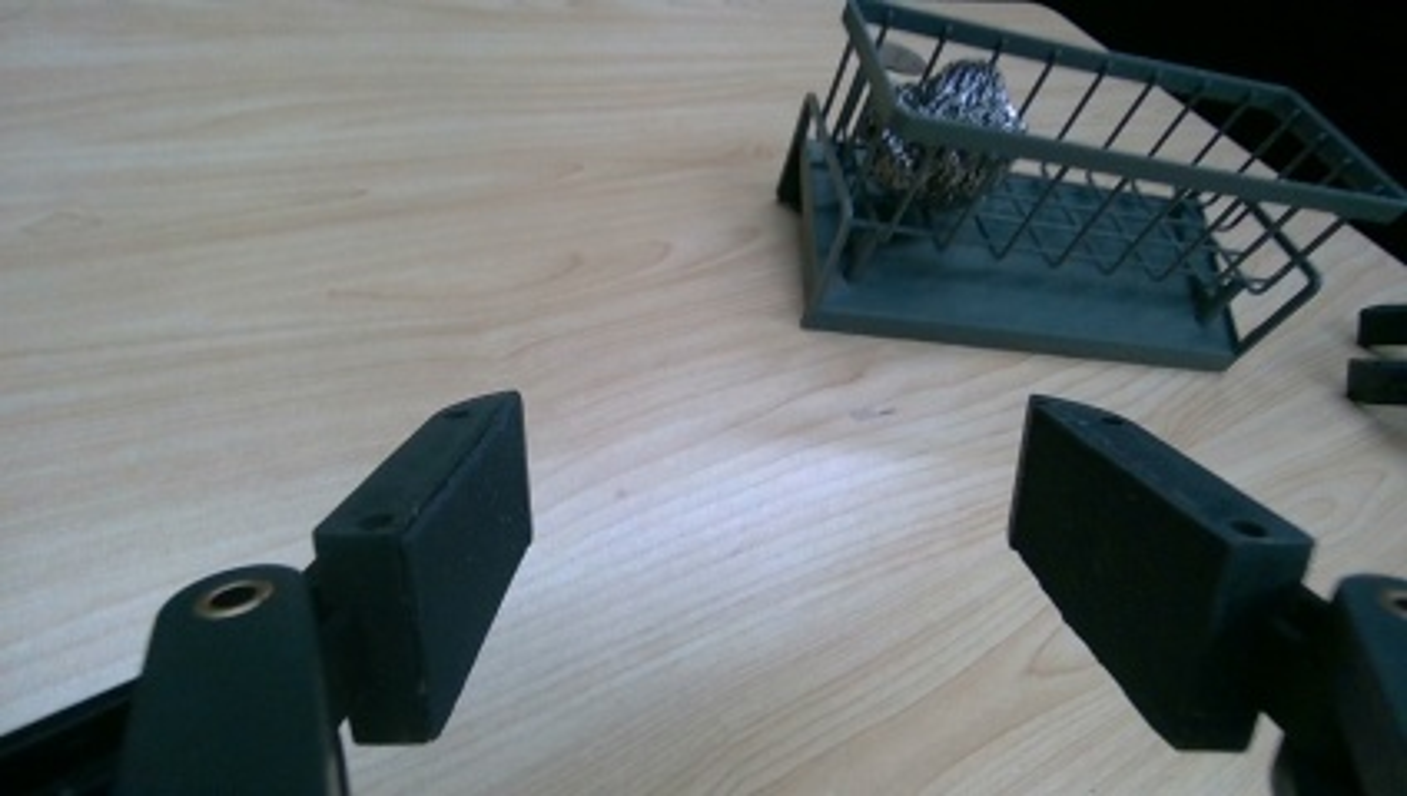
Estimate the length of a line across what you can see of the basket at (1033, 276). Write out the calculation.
Actual span ~ 24.2 cm
Edge pixels: (792, 153), (1312, 264)
Span in the image = sqrt((1312 - 792)**2 + (264 - 153)**2) = 532 px
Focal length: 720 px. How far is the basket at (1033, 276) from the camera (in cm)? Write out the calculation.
Depth = focal length * actual span / span in the image = 720 * 24.2 / 532 = 32.8 cm
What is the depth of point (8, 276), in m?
0.240
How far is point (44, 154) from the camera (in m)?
0.276
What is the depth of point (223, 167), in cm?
29.4
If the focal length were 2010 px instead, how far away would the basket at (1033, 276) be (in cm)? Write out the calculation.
Depth = focal length * actual span / span in the image = 2010 * 24.2 / 532 = 91.4 cm
